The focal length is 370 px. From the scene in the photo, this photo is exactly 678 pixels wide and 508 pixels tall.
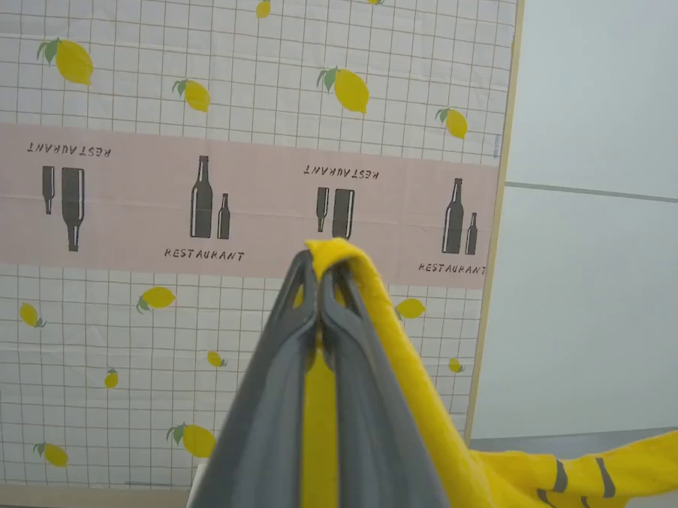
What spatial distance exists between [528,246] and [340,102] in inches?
28.97

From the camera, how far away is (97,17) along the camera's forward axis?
661mm

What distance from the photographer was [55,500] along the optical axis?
0.818 meters

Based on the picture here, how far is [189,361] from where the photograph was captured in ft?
2.697

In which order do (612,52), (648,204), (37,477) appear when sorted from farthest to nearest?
1. (648,204)
2. (612,52)
3. (37,477)

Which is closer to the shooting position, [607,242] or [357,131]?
[357,131]

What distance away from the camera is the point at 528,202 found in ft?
3.693

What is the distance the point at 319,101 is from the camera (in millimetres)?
786

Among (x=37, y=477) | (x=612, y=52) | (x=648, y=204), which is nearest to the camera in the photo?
(x=37, y=477)

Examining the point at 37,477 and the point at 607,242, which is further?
the point at 607,242

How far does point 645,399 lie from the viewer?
52.38 inches

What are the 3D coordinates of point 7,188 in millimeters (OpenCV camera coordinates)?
(-692, -135, 680)

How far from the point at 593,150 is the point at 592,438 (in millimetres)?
963

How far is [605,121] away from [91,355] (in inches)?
60.59

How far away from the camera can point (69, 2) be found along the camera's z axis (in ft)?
2.112

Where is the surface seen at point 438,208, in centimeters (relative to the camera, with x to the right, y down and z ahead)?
(23.6, -11.1, 89.0)

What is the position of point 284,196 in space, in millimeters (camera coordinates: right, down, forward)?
(-123, -129, 805)

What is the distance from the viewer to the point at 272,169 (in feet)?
2.589

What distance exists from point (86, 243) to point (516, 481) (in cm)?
83.8

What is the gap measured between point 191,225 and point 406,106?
551 millimetres

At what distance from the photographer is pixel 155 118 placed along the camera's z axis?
719mm

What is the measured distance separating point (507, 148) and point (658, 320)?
2.954ft

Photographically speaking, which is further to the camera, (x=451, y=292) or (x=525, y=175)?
(x=525, y=175)
